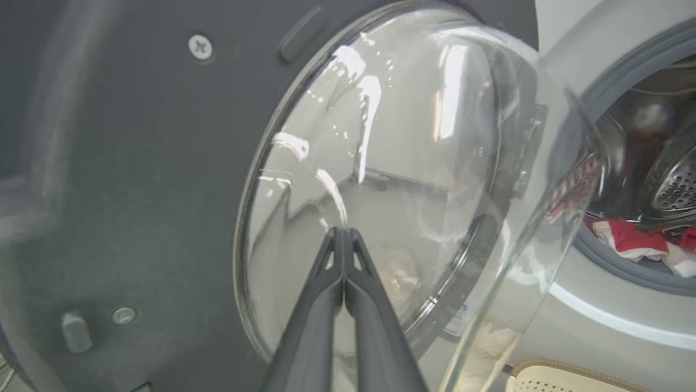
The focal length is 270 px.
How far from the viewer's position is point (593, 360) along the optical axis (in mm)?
429

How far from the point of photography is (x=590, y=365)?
42.9 cm

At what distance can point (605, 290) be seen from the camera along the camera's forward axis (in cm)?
39.2

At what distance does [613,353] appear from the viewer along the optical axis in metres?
0.417

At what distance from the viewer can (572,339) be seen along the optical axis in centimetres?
44.1

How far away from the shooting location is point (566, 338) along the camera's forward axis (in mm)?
445

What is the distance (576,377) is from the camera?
43.0 centimetres

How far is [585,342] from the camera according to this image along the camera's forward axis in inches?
17.09

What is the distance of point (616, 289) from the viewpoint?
386 mm
